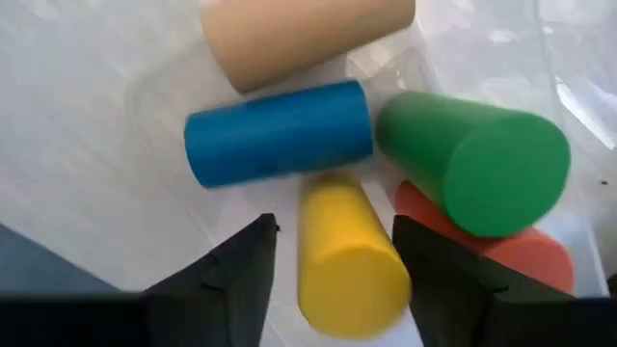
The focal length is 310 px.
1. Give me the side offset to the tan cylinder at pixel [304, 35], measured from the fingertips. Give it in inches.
0.5 left
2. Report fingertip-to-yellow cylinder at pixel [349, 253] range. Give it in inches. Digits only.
1.4
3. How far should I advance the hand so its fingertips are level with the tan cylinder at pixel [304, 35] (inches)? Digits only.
0.3
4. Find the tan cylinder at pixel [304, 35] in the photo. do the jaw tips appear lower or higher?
lower
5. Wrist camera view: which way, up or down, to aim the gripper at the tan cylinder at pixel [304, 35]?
up
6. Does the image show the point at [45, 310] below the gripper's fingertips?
yes
